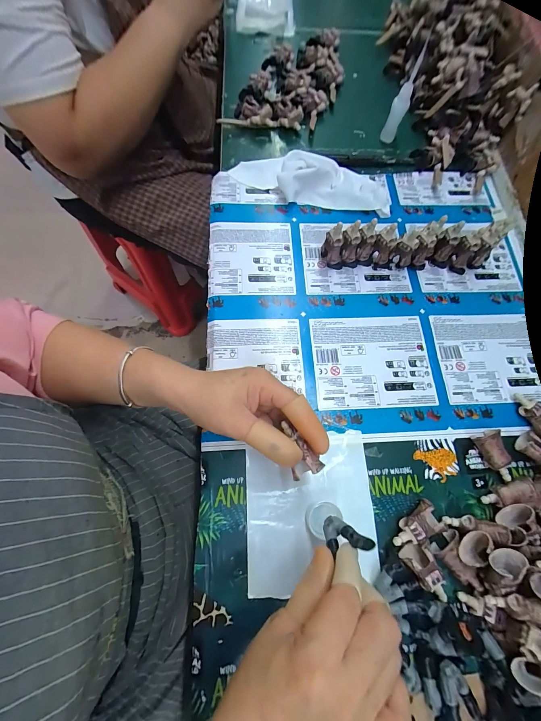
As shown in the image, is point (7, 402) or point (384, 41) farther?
point (384, 41)

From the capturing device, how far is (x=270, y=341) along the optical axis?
0.327 meters

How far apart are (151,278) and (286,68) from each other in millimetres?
636

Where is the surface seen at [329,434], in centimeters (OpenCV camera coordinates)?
(6.2, 7.7, 29.8)

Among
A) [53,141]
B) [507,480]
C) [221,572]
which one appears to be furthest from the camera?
[53,141]

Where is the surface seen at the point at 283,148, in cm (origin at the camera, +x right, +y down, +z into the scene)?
(1.9, -31.9, 42.8)

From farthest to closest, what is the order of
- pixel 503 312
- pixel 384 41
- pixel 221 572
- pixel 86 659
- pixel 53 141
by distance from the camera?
pixel 384 41, pixel 53 141, pixel 503 312, pixel 221 572, pixel 86 659

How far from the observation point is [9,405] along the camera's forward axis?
191 mm

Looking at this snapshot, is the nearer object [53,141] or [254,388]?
[254,388]

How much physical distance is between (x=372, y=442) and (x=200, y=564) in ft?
0.653

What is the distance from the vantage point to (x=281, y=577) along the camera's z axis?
25.4cm

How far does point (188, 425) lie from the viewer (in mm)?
400

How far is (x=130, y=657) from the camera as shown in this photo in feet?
0.904

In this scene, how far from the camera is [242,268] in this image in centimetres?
35.3

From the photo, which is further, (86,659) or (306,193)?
(306,193)

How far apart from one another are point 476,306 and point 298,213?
0.257m

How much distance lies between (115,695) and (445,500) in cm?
38.4

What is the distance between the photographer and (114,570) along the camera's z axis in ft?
0.690

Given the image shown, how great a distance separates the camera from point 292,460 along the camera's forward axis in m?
0.230

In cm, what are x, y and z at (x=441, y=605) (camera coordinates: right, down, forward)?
(14.7, 21.1, 24.5)

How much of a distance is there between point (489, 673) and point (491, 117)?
2.180 feet

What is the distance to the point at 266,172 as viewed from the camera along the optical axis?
0.396 meters

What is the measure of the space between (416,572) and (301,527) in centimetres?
10.5
